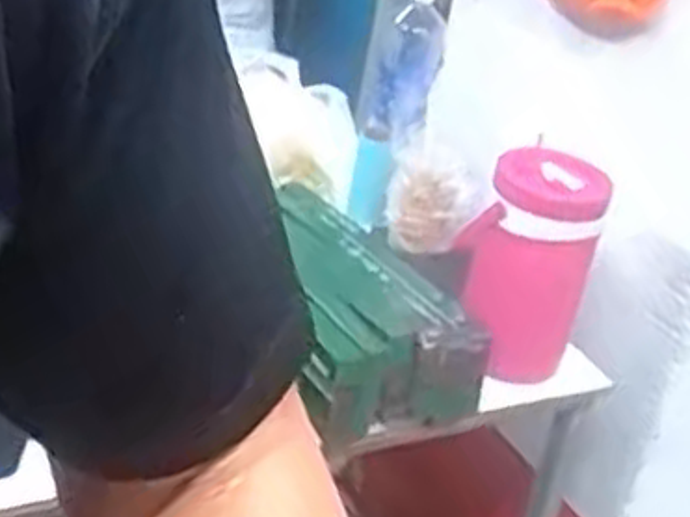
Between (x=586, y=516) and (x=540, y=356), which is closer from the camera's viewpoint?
(x=540, y=356)

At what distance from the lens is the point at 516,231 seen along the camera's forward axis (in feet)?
4.450

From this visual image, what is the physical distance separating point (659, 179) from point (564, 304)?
0.298m

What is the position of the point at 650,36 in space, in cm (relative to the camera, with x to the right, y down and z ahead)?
(41.6, -30.2, 154.1)

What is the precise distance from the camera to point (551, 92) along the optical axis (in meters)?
1.695

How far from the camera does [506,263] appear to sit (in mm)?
1394

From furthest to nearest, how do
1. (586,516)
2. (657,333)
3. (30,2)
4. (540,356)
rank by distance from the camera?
(586,516) → (657,333) → (540,356) → (30,2)

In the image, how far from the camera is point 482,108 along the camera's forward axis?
5.906 feet

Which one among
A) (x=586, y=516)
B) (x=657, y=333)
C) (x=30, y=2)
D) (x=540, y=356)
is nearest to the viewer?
(x=30, y=2)

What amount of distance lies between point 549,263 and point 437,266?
0.145 meters

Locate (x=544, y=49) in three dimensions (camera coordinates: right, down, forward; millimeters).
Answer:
(301, -316, 1716)

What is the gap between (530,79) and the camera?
67.97 inches

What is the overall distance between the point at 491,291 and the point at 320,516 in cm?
103.4

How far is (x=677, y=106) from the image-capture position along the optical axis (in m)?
1.517

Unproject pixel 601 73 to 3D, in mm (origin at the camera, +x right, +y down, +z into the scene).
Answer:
(368, -264, 1625)

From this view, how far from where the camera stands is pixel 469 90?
1829 mm

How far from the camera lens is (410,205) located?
5.109 ft

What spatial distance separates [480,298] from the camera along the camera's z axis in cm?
140.2

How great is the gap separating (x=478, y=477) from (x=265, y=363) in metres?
1.531

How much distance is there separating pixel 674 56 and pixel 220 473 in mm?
1296

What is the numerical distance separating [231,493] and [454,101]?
1540 millimetres

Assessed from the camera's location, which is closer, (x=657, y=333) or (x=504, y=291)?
(x=504, y=291)

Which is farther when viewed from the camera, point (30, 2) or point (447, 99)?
point (447, 99)
